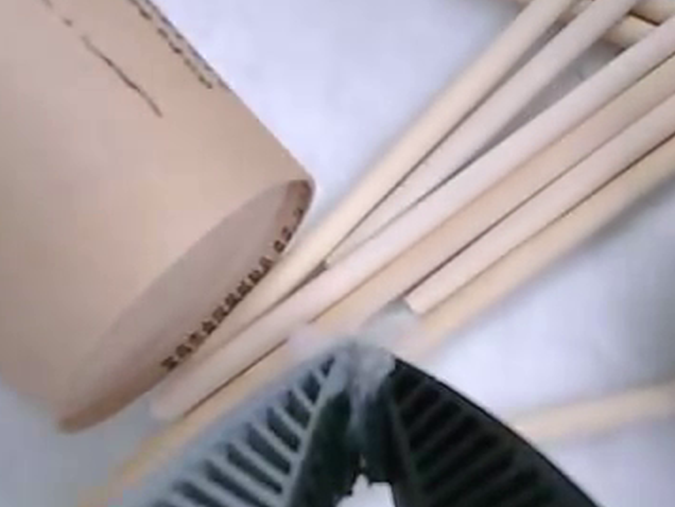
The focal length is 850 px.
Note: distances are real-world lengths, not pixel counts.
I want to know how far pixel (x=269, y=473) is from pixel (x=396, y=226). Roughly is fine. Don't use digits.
two inches

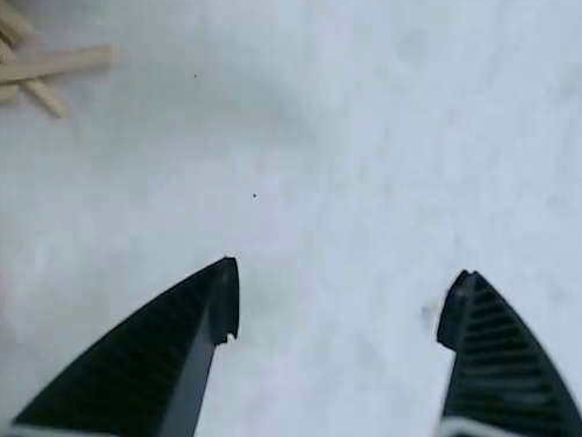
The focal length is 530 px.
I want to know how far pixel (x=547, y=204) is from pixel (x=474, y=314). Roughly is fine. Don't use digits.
four inches

